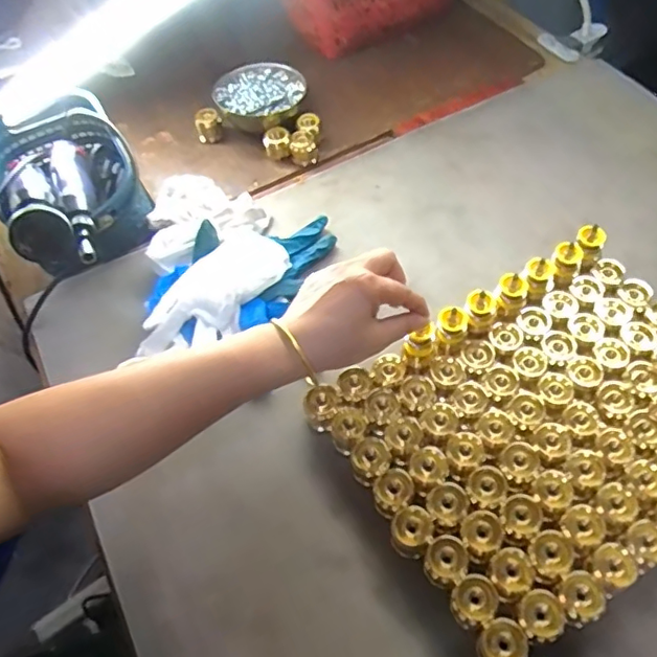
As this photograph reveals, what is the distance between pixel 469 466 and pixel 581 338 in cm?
15.7

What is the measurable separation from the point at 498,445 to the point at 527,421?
33 mm

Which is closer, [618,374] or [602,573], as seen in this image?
[602,573]

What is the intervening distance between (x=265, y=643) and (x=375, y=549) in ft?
0.319

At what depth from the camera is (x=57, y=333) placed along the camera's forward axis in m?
0.605

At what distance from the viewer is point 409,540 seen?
419mm

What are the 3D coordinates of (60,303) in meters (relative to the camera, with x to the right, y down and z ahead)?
(-0.269, -0.025, 0.618)

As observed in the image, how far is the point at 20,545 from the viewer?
1.024m

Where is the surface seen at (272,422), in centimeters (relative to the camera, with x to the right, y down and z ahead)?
(-4.4, 7.6, 48.0)

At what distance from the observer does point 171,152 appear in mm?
736

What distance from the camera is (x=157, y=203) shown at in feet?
2.212

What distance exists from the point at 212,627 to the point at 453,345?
28.3 cm

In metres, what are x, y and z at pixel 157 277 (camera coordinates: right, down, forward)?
(-0.166, -0.050, 0.593)

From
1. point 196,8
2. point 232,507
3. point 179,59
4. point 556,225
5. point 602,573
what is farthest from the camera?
point 179,59

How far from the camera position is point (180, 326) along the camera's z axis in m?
0.545

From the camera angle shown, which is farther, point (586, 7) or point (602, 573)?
point (586, 7)

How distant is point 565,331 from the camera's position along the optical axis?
19.66 inches

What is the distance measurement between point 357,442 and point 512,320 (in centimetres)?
17.5

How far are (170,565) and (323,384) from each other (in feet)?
0.576

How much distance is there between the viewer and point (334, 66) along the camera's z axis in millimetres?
764

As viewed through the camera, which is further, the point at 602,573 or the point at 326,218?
the point at 326,218

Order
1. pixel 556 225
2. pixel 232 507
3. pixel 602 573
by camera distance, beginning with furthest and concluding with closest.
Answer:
1. pixel 556 225
2. pixel 232 507
3. pixel 602 573

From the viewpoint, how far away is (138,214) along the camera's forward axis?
0.650m
